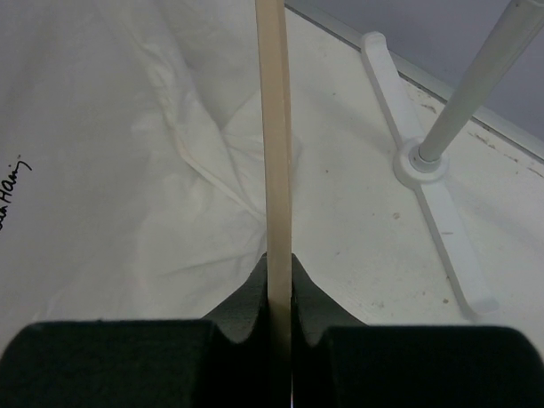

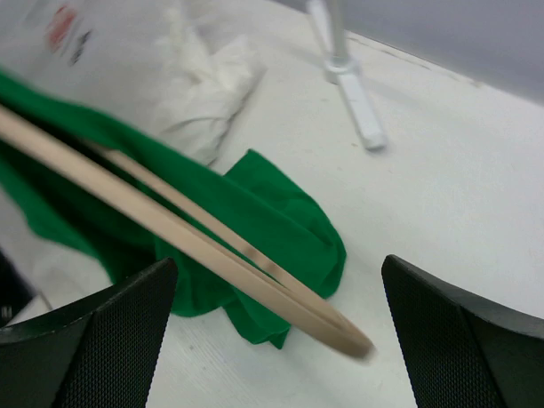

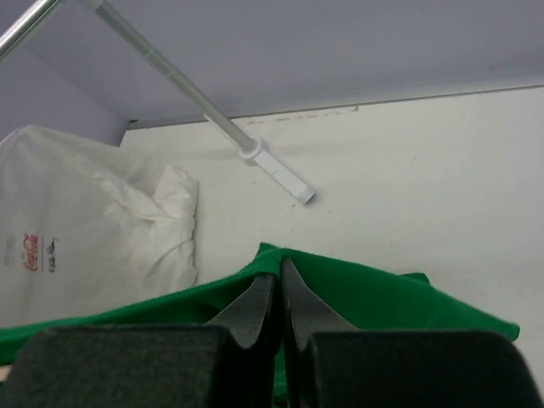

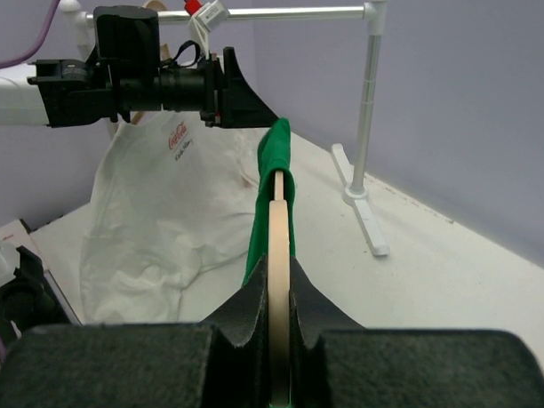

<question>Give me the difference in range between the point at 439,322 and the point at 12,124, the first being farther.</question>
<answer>The point at 439,322 sits 19.6 cm further back.</answer>
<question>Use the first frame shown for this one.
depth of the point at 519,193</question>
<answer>Maybe 40.2 cm.</answer>
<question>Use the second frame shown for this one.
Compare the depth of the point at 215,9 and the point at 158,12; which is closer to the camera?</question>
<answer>The point at 158,12 is closer.</answer>
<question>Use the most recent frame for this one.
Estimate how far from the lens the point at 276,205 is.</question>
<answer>It's about 13.2 cm away.</answer>
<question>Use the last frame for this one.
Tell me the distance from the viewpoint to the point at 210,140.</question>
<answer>Close to 74.8 cm.</answer>
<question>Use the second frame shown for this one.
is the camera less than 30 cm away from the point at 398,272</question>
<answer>yes</answer>
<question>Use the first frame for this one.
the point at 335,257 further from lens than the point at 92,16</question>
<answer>yes</answer>
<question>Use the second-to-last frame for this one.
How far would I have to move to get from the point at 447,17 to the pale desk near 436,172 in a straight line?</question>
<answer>Looks like 22.4 cm.</answer>
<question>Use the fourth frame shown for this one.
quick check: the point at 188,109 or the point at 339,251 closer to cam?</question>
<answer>The point at 188,109 sits closer.</answer>
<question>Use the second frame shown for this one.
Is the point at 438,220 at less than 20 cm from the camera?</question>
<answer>no</answer>
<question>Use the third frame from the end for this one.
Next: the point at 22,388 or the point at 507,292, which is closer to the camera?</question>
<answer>The point at 22,388 is closest.</answer>
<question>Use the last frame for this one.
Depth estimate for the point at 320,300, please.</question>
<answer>I'd estimate 9.5 cm.</answer>
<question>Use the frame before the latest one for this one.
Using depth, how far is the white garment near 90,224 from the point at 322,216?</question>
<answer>Close to 43.7 cm.</answer>
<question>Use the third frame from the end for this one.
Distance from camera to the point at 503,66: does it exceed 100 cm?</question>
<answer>no</answer>
